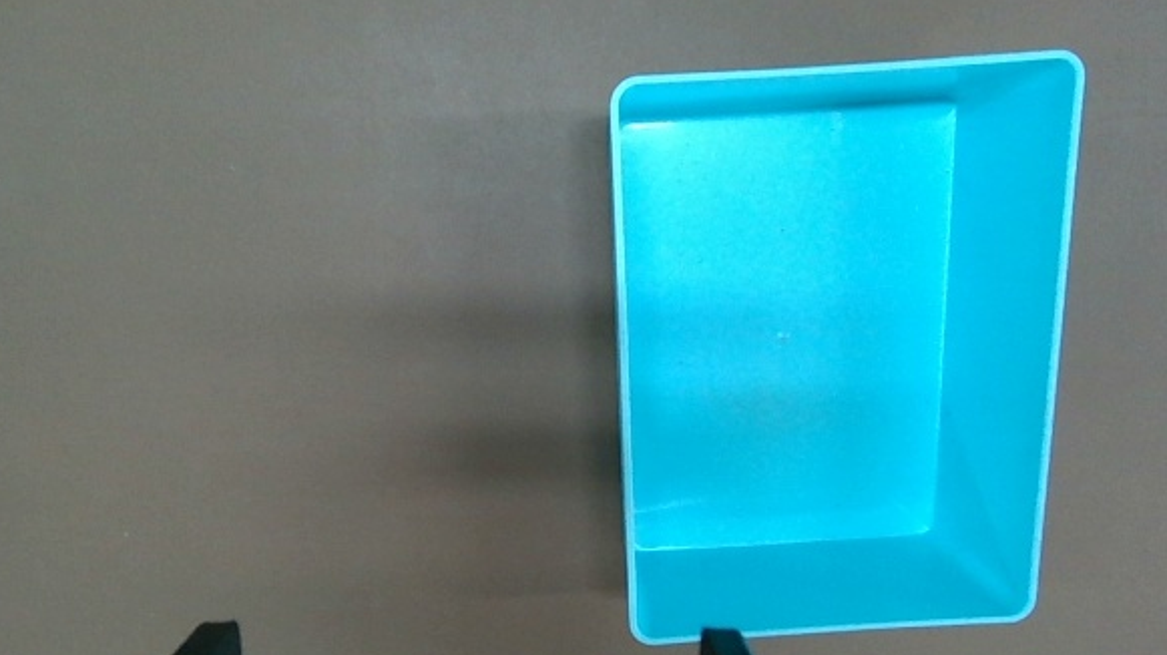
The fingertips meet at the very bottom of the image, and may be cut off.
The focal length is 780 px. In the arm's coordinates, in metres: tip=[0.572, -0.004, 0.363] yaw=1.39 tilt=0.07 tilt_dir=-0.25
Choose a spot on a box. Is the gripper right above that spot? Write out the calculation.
Box: pixel (1007, 362)
Spot straight below the gripper: (510, 351)
Gap right in the image ≈ 0.295 m
Gap up in the image ≈ 0.002 m
Image right, in the arm's axes = (cos(yaw), sin(yaw)) = (cos(1.39), sin(1.39)) = (0.180, 0.984)
Image up, in the arm's axes = (-sin(yaw), cos(yaw)) = (-0.984, 0.180)
Move = gap right × image right + gap up × image up = 0.295 × (0.180, 0.984) + 0.002 × (-0.984, 0.180) = (0.051, 0.291) m
Goal = tip + move = (0.572, -0.004) + (0.051, 0.291) = (0.623, 0.287) m
Distance to move = √(0.051² + 0.291²) = 0.295 m
Lined up (within 0.02 m)? 0.295 ≥ 0.02, so no
